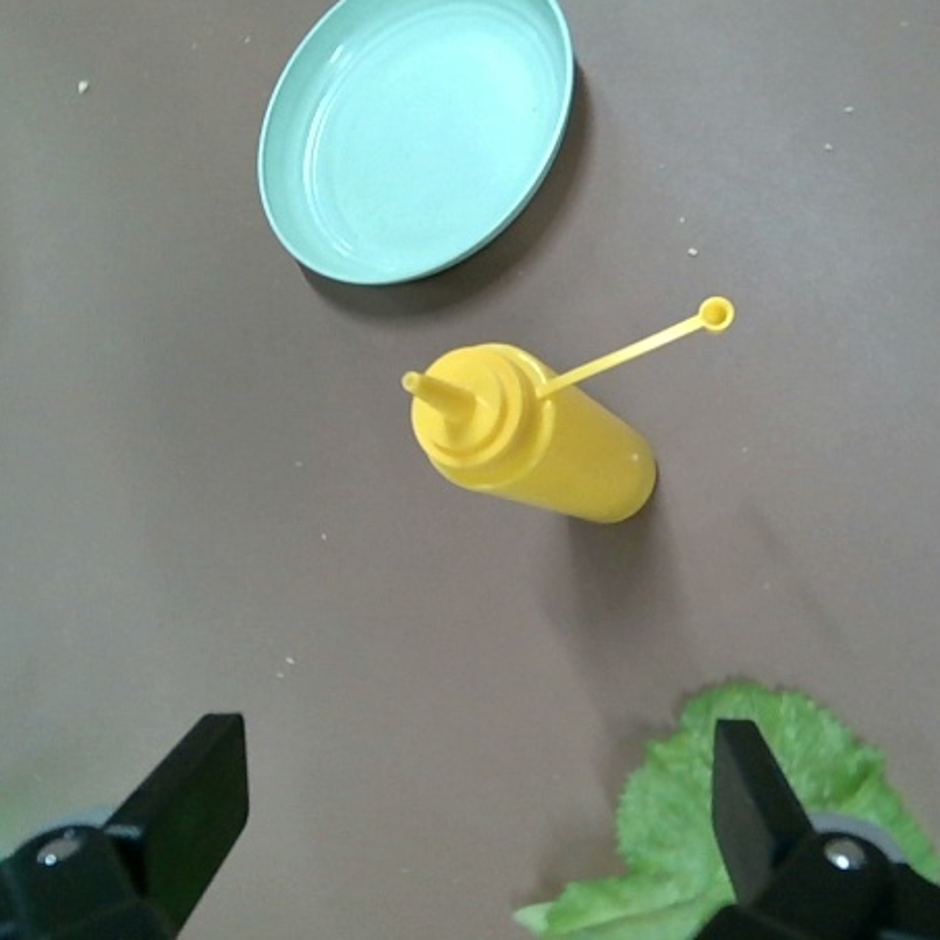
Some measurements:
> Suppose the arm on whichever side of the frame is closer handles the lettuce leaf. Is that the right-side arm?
yes
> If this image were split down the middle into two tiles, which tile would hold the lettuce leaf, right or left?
right
